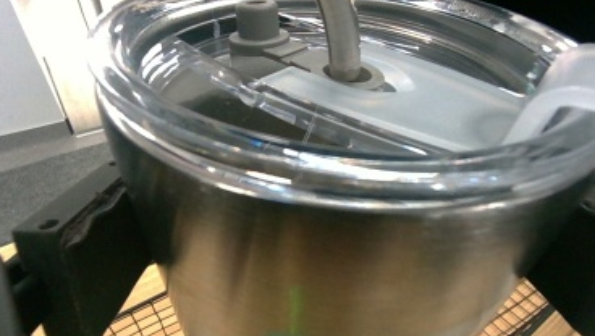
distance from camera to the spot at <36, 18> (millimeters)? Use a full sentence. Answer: Seen from the camera, the spot at <36, 18> lies at a depth of 2552 millimeters.
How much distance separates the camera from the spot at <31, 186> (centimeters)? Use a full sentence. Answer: The spot at <31, 186> sits 127.1 centimeters from the camera.
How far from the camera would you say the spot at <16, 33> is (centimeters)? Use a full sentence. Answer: In this image, the depth of the spot at <16, 33> is roughly 125.6 centimeters.
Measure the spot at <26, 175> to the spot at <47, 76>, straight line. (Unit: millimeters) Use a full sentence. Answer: The spot at <47, 76> lies at a distance from the spot at <26, 175> of about 446 millimeters.
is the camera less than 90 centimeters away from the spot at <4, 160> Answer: No
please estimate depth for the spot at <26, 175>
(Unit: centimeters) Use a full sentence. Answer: From the viewpoint of this photo, the spot at <26, 175> is 131.3 centimeters away.
